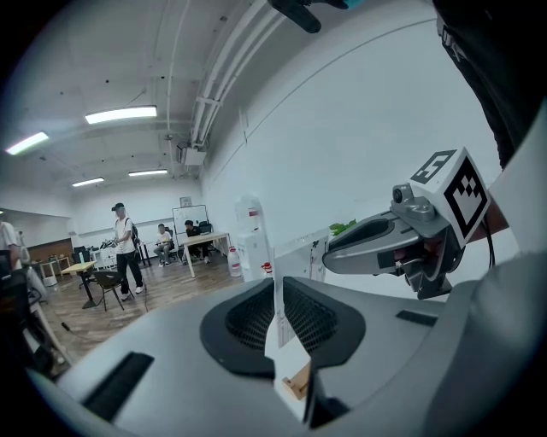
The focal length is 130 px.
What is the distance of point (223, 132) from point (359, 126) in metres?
2.40

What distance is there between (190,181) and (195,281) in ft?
11.75

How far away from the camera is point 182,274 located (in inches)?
85.39

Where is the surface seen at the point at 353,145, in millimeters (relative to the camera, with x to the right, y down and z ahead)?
(487, -451, 686)

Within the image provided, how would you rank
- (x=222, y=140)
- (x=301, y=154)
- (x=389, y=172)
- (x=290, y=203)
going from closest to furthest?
(x=389, y=172)
(x=301, y=154)
(x=290, y=203)
(x=222, y=140)

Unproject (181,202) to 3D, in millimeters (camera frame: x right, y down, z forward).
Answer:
(-3181, -477, 3802)

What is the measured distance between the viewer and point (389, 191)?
0.58 meters

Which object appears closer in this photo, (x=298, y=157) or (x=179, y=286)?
(x=298, y=157)

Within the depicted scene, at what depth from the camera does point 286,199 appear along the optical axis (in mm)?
1195

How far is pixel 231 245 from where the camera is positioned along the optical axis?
99.95 inches

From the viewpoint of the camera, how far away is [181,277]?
2.02m

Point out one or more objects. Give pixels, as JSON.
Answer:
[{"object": "card", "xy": [277, 312]}, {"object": "holder", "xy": [296, 381]}]

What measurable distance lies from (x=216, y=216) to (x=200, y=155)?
1524 mm

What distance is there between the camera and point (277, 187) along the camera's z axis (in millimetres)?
1267

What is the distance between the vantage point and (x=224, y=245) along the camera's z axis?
289.0cm

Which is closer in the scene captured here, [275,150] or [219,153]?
[275,150]

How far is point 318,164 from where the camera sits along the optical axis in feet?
2.94

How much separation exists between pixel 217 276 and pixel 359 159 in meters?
2.50
